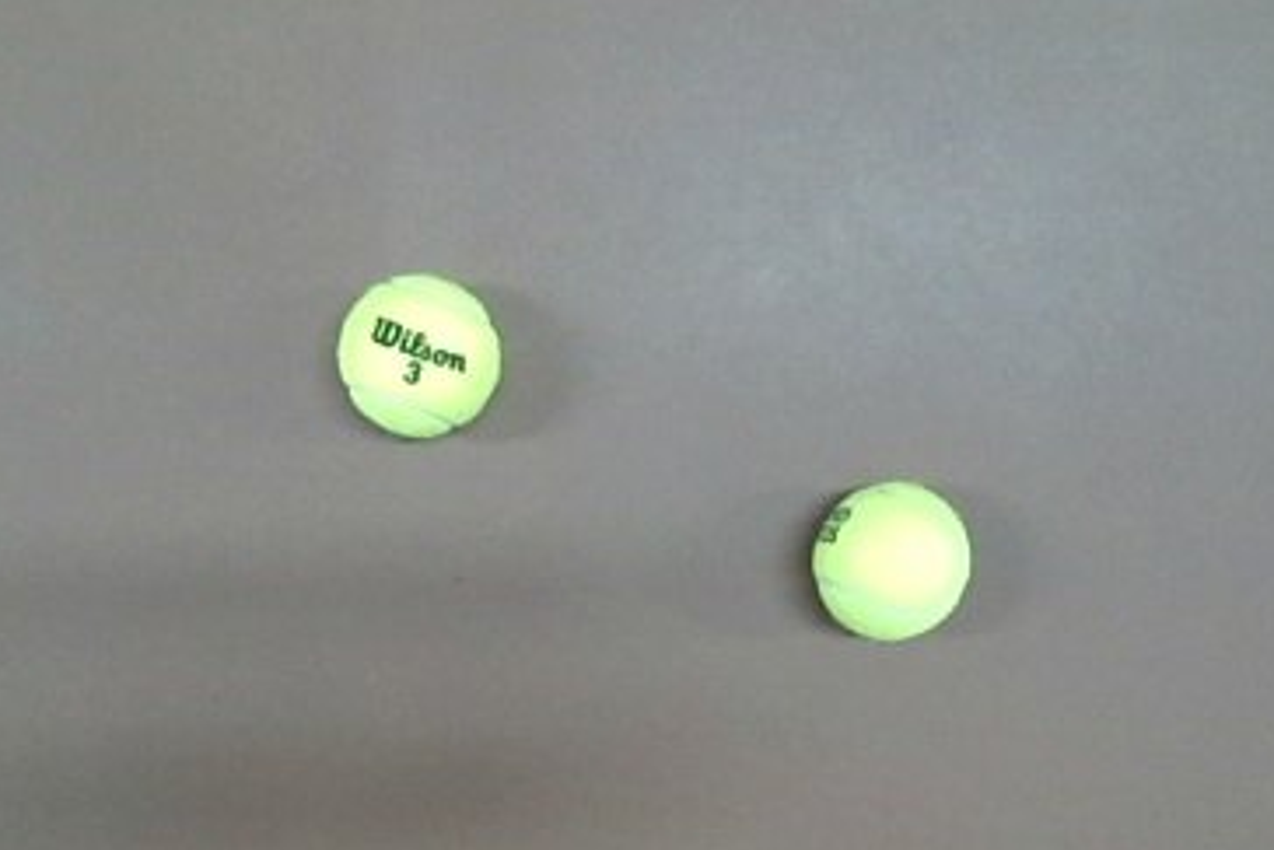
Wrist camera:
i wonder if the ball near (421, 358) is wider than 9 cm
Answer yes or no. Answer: no
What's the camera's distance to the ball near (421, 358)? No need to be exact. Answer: 56 cm
